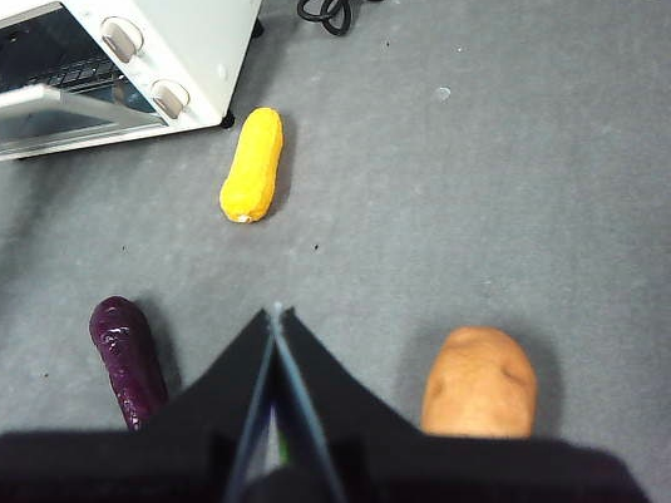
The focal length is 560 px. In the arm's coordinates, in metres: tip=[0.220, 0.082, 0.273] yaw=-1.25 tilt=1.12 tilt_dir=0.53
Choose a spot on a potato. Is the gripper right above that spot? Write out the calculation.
Potato: pixel (479, 381)
Going straight down, the gripper lands: below the image
Gap right in the image ≈ 0.034 m
Gap up in the image ≈ 0.061 m
Image right, in the arm's axes = (cos(yaw), sin(yaw)) = (cos(-1.25), sin(-1.25)) = (0.315, -0.949)
Image up, in the arm's axes = (-sin(yaw), cos(yaw)) = (0.949, 0.315)
Move = gap right × image right + gap up × image up = 0.034 × (0.315, -0.949) + 0.061 × (0.949, 0.315) = (0.069, -0.013) m
Goal = tip + move = (0.220, 0.082) + (0.069, -0.013) = (0.289, 0.069) m
Distance to move = √(0.069² + (-0.013)²) = 0.070 m
Lined up (within 0.02 m)? 0.070 ≥ 0.02, so no
